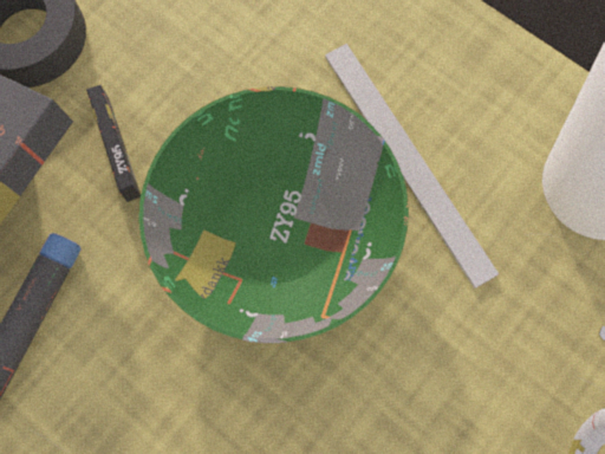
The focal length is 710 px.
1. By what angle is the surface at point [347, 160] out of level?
46 degrees
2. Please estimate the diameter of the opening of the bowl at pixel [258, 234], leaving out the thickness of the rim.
0.109 meters
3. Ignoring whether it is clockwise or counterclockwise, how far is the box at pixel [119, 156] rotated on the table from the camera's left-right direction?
69 degrees
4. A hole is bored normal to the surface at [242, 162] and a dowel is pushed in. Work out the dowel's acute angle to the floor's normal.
40 degrees
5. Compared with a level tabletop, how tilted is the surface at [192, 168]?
47 degrees
